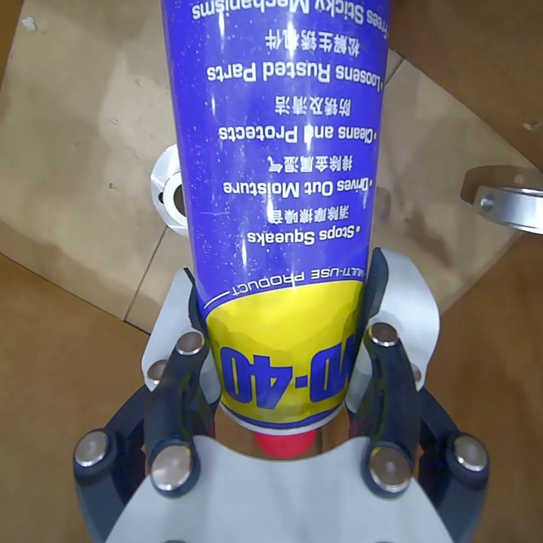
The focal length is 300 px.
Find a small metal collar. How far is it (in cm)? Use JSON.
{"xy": [170, 190], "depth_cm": 15.4}
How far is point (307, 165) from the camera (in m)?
0.072
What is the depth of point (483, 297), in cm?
17.4
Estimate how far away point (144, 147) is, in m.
0.160
